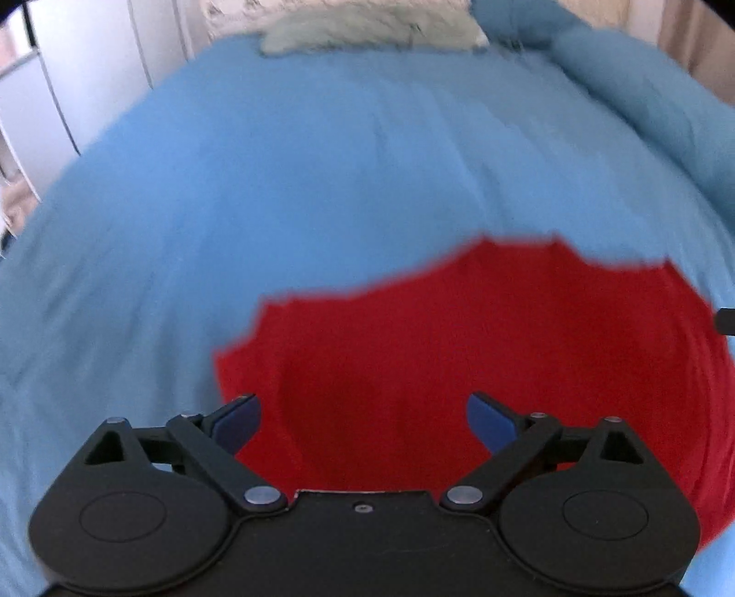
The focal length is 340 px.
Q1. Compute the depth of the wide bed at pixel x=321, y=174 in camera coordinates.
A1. ~13.2 inches

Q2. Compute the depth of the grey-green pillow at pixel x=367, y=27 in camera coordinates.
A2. ~26.3 inches

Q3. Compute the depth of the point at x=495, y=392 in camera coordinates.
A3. ~7.9 inches

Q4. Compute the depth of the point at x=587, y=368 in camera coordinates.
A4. ~7.9 inches

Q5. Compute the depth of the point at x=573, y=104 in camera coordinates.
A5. ~18.4 inches

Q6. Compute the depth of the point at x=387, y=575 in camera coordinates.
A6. ~1.7 inches

